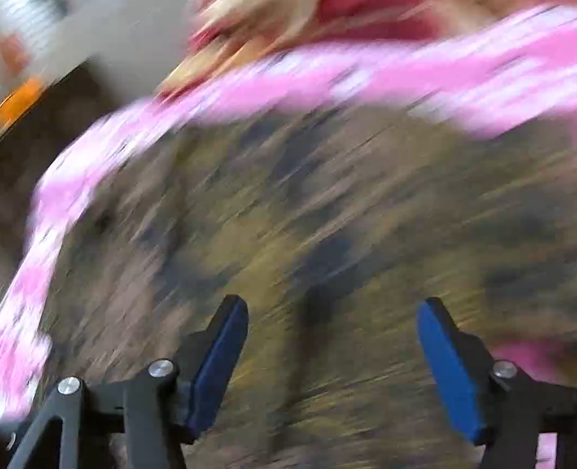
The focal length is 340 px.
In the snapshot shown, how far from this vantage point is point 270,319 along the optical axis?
0.662ft

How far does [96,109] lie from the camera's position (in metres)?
1.564

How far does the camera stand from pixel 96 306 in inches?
10.83

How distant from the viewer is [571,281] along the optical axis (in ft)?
0.412

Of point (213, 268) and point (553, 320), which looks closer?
point (553, 320)

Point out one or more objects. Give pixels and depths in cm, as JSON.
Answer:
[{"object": "sheet", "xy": [564, 88], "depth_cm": 18.8}, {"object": "garment", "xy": [400, 225], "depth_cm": 18.9}]

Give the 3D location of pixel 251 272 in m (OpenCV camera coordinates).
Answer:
(-0.025, 0.025, 0.225)

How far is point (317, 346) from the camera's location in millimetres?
181

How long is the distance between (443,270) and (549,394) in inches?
4.48

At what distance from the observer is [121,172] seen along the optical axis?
0.354 meters

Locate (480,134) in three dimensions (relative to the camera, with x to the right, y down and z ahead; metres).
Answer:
(0.134, -0.070, 0.201)

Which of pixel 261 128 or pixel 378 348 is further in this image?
pixel 261 128

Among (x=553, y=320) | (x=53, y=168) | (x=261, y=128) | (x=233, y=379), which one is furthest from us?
(x=53, y=168)

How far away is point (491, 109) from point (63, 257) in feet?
1.636

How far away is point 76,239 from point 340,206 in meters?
0.320

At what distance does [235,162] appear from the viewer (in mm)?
278

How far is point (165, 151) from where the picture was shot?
0.316 m

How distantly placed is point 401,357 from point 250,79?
368 mm
